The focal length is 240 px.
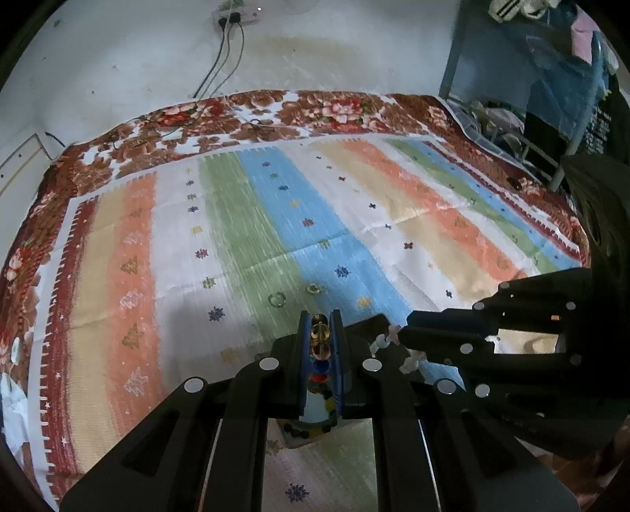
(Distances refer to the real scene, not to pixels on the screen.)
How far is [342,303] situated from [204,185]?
38.9cm

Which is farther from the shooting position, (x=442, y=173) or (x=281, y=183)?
(x=442, y=173)

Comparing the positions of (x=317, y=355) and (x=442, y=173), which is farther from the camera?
(x=442, y=173)

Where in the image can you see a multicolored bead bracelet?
[320, 338]

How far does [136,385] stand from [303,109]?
3.128 ft

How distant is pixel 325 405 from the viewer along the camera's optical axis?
0.23 metres

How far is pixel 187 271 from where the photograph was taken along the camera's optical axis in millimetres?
326

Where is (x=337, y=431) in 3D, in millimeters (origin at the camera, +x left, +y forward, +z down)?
(-19, 207, 179)

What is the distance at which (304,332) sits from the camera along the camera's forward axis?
99 mm

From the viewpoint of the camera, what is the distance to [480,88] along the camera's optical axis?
3.447 ft

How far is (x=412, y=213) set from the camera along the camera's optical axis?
1.575 feet

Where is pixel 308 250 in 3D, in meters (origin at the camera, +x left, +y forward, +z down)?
(0.016, 0.380, -0.016)

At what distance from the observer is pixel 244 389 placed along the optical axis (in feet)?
0.21

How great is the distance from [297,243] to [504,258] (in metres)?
0.44

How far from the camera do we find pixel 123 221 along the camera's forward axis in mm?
375

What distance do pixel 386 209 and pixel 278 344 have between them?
0.43m

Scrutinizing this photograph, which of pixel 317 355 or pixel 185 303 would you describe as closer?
pixel 317 355

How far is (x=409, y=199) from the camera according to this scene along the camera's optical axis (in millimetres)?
516
